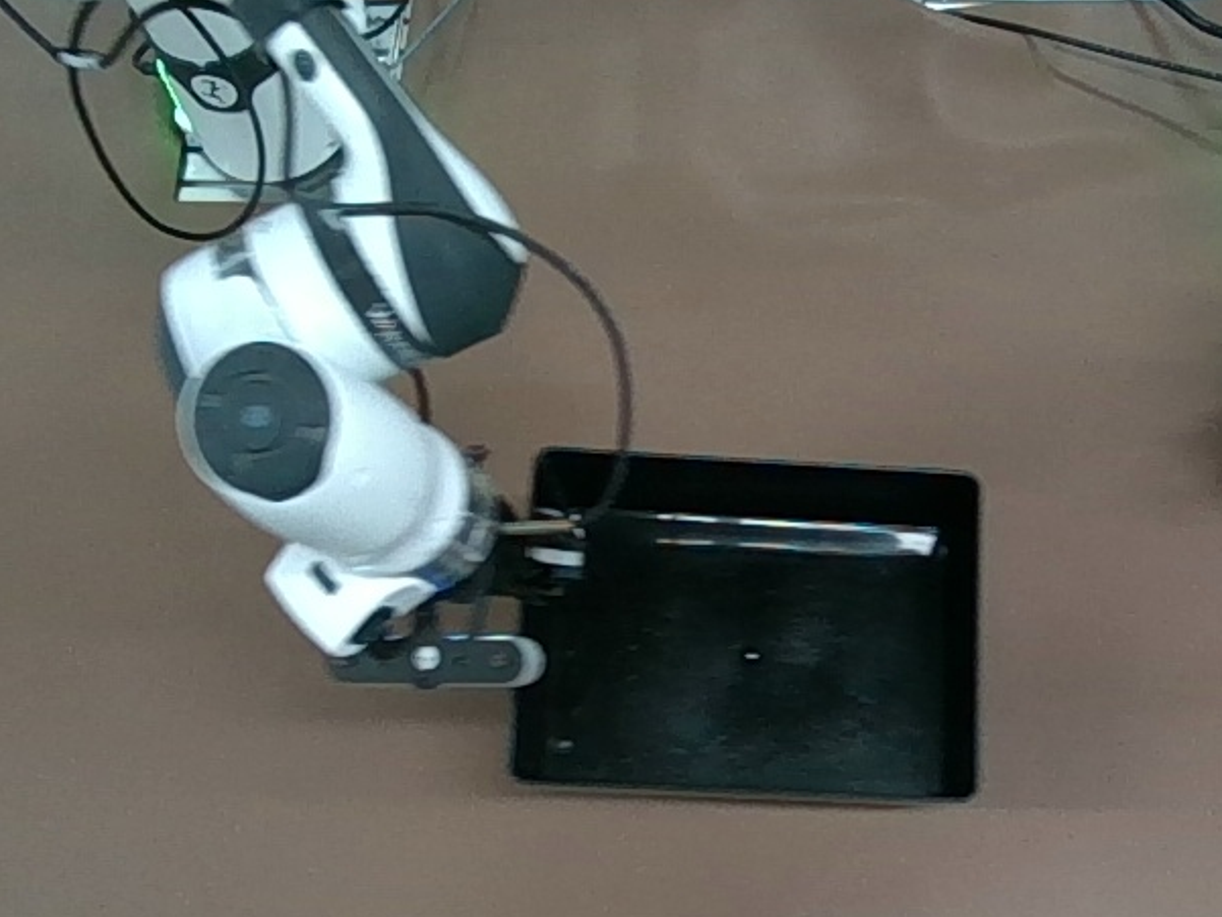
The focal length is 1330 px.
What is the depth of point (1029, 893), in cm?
104.9
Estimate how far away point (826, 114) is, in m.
1.280
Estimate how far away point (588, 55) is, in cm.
131.3
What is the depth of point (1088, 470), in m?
1.169
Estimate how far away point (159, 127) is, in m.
1.271
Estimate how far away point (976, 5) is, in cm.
131.7
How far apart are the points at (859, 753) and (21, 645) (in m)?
0.712
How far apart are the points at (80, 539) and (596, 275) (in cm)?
50.7
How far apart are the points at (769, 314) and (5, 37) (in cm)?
82.3
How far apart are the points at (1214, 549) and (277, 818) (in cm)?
81.4
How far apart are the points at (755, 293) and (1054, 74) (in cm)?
38.5
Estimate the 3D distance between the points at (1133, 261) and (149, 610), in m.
0.930
